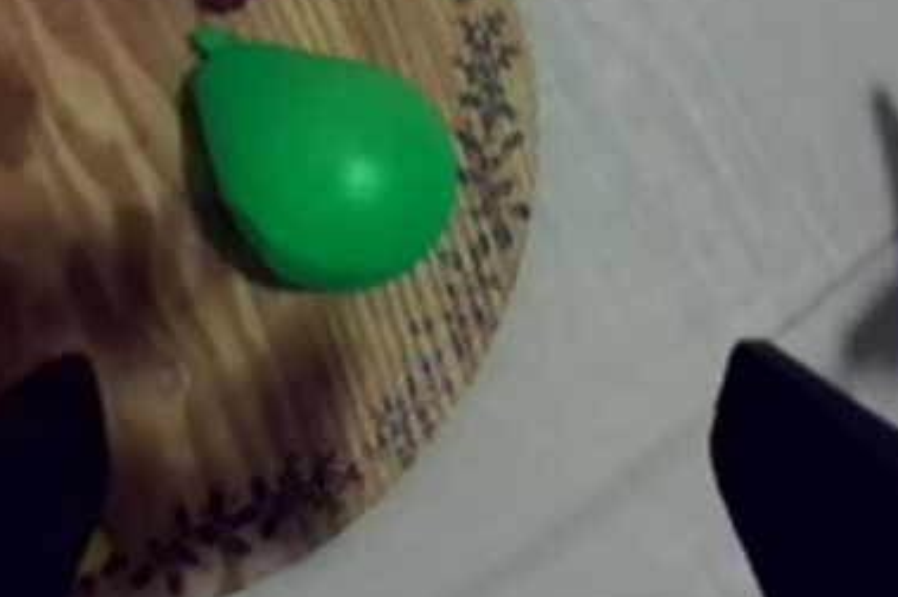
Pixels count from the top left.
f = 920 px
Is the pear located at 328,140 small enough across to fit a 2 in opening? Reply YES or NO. NO.
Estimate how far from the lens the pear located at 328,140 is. About 24.3 cm.
